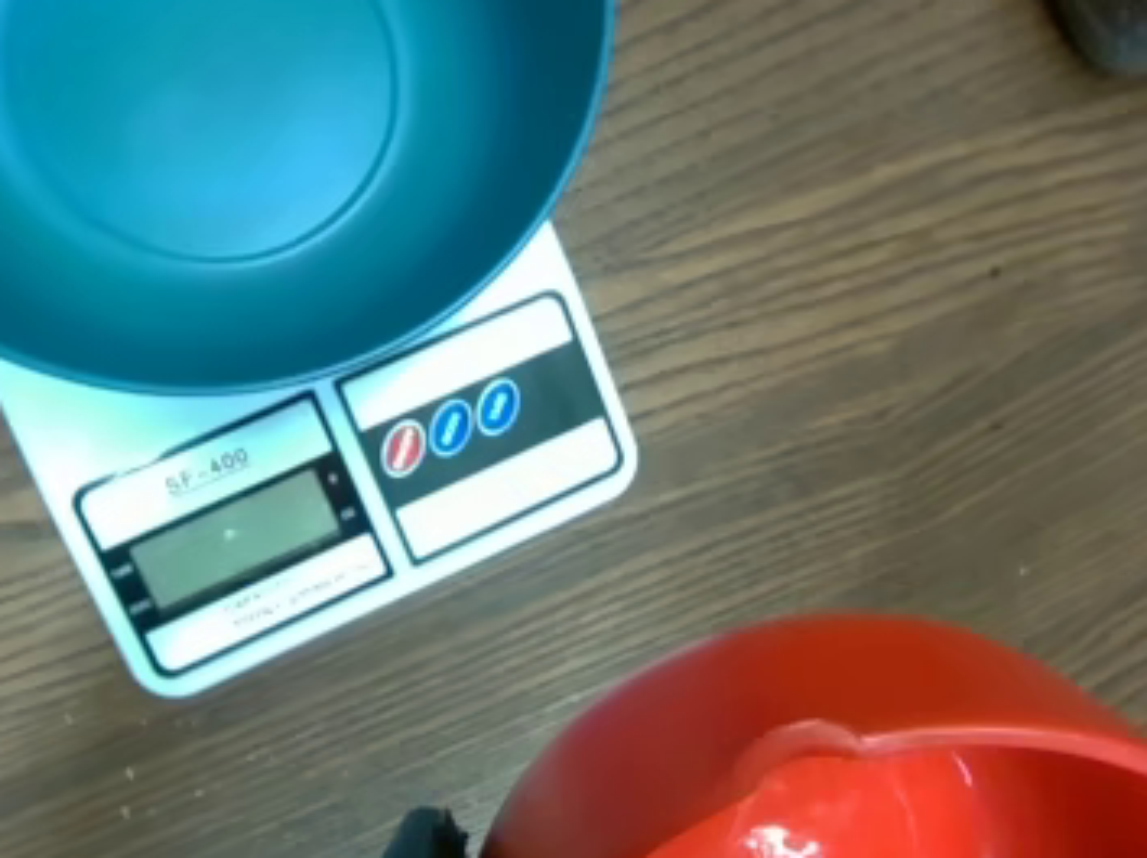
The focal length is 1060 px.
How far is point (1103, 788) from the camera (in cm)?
8.4
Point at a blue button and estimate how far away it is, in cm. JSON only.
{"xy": [498, 398], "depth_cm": 29.2}
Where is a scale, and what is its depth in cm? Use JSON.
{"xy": [261, 511], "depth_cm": 27.9}
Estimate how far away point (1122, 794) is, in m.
0.083
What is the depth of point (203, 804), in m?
0.296
